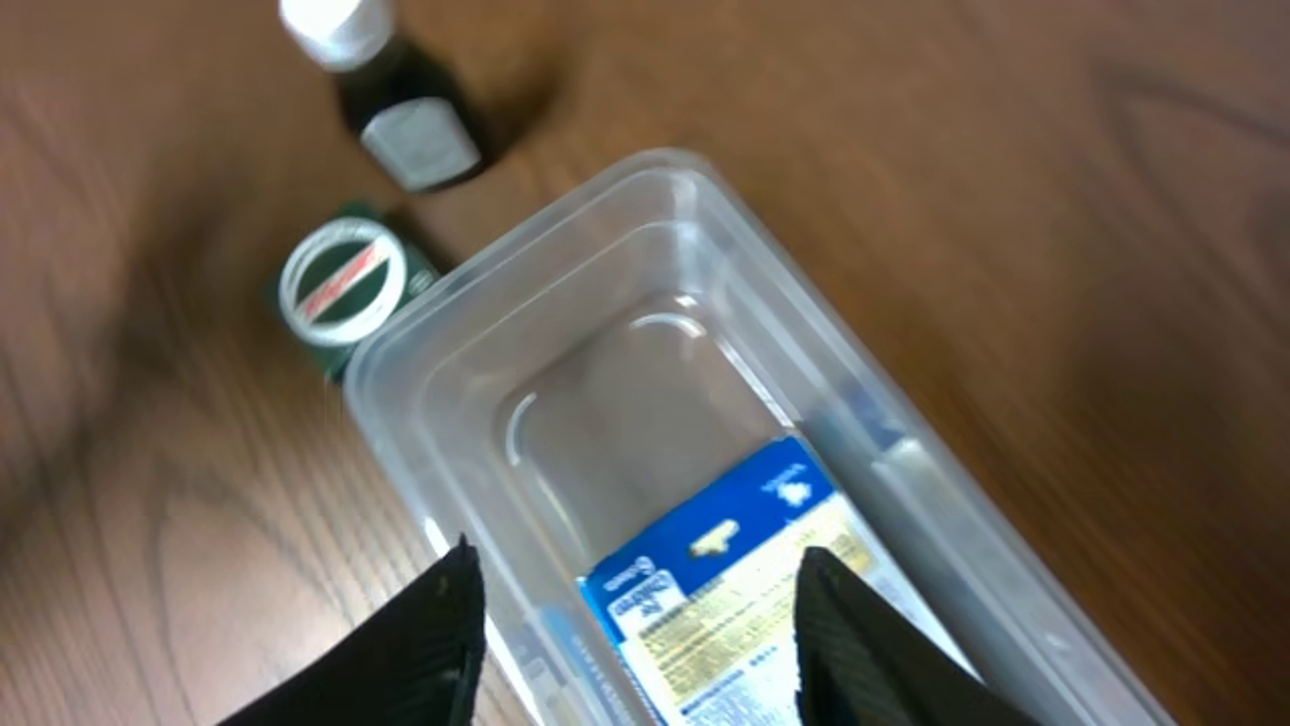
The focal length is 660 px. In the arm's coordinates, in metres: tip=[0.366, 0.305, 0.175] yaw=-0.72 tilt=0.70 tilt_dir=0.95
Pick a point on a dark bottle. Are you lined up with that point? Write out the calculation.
Dark bottle: pixel (414, 124)
Where the gripper would land if lowered straight down: (672, 564)
Offset right in the image ≈ -0.104 m
Offset up in the image ≈ 0.171 m
Image right, in the arm's axes = (cos(yaw), sin(yaw)) = (cos(-0.72), sin(-0.72)) = (0.752, -0.659)
Image up, in the arm's axes = (-sin(yaw), cos(yaw)) = (0.659, 0.752)
Move = offset right × image right + offset up × image up = -0.104 × (0.752, -0.659) + 0.171 × (0.659, 0.752) = (0.034, 0.197) m
Target = tip + move = (0.366, 0.305) + (0.034, 0.197) = (0.400, 0.502) m
Distance to move = √(0.034² + 0.197²) = 0.200 m
Lined up (within 0.02 m)? 0.200 ≥ 0.02, so no
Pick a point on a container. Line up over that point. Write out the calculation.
Container: pixel (629, 343)
Where the gripper would land if lowered straight down: (672, 564)
Offset right in the image ≈ -0.020 m
Offset up in the image ≈ 0.094 m
Image right, in the arm's axes = (cos(yaw), sin(yaw)) = (cos(-0.72), sin(-0.72)) = (0.752, -0.659)
Image up, in the arm's axes = (-sin(yaw), cos(yaw)) = (0.659, 0.752)
Move = offset right × image right + offset up × image up = -0.020 × (0.752, -0.659) + 0.094 × (0.659, 0.752) = (0.047, 0.084) m
Target = tip + move = (0.366, 0.305) + (0.047, 0.084) = (0.413, 0.389) m
Distance to move = √(0.047² + 0.084²) = 0.096 m
Lined up before the move (within 0.02 m)? 0.096 ≥ 0.02, so no
